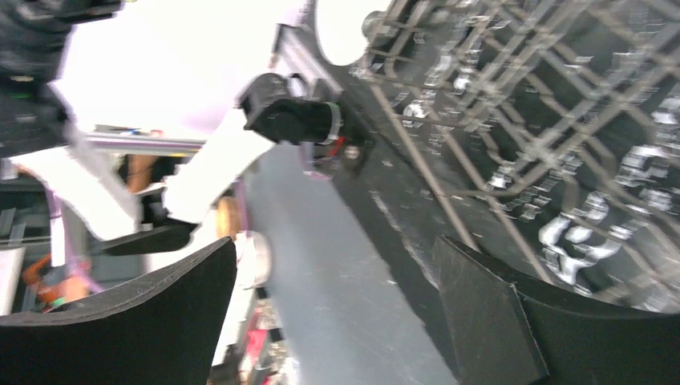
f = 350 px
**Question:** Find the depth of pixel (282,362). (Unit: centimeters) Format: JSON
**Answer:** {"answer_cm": 72.9}

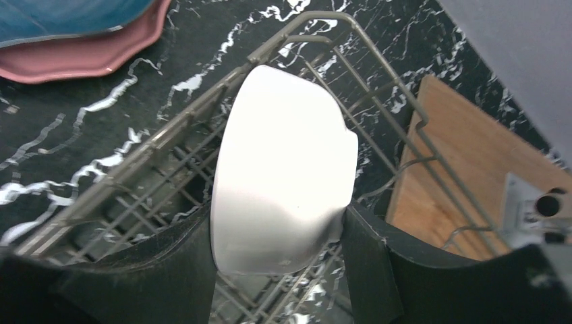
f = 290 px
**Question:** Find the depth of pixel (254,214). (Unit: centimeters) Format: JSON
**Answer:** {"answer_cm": 10.6}

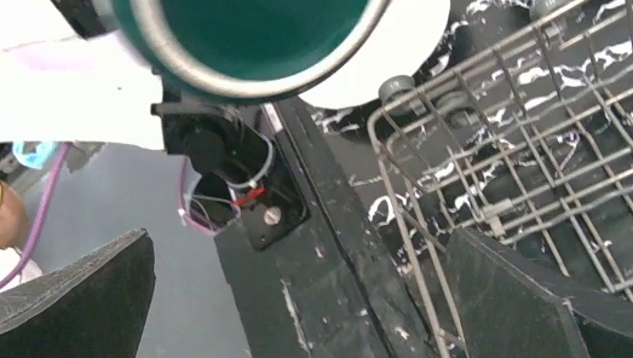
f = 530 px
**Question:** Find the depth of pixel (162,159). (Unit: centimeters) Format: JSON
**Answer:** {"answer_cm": 69.3}

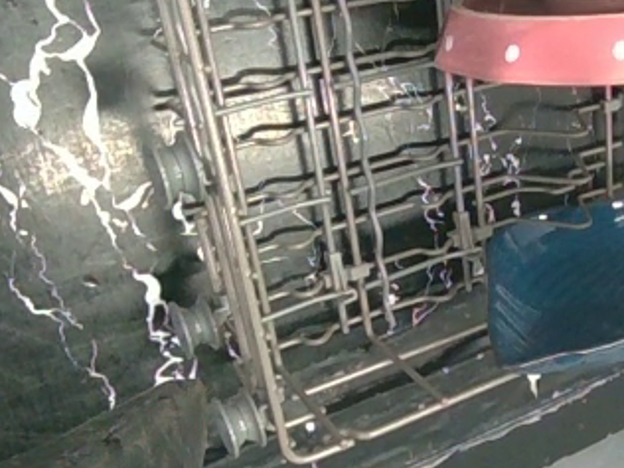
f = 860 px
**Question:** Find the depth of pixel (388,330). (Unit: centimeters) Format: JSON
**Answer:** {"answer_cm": 52.5}

